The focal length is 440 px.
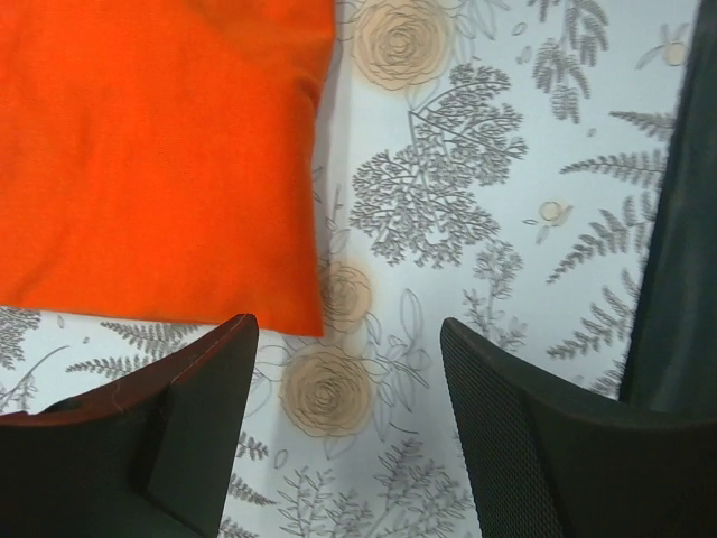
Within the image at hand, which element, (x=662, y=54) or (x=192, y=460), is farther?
(x=662, y=54)

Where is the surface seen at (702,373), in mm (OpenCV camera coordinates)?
(135, 38, 166)

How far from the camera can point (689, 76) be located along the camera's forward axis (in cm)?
16.3

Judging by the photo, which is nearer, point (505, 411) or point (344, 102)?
point (505, 411)

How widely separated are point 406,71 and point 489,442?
0.142 m

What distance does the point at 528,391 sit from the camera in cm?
8.3

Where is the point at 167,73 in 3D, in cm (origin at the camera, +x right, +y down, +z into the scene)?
(-7.0, -7.7, 16.7)

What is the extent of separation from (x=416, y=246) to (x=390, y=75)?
0.228 ft

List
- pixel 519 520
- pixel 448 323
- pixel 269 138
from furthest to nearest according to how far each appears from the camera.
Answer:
pixel 269 138
pixel 448 323
pixel 519 520

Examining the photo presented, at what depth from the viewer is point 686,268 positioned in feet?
0.543

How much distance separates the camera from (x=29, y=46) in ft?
0.565

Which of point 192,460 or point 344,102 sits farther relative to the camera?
point 344,102

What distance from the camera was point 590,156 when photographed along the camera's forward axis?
0.168 m

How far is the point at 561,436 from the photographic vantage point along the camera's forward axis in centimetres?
6.3

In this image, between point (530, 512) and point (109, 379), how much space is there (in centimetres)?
18.5

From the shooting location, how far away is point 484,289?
17.5 cm

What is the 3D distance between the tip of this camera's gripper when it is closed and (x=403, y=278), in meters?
0.041

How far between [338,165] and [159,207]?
74mm

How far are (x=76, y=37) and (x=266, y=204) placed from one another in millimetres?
101

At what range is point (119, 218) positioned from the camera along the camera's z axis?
0.583 feet

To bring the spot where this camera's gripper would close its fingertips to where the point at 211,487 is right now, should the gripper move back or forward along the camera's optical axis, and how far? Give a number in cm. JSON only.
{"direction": "back", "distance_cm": 4.5}

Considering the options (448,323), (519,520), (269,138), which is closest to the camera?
(519,520)

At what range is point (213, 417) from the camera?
0.105 metres

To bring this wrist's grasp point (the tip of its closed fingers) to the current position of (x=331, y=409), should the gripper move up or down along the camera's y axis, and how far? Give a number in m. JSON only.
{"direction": "down", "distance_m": 0.039}

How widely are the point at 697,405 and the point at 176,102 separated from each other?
0.232 meters

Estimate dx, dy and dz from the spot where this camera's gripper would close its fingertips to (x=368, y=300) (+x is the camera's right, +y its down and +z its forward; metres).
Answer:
(0.009, -0.007, 0.032)

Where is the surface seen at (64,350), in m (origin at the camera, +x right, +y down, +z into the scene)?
(-0.130, 0.035, 0.199)
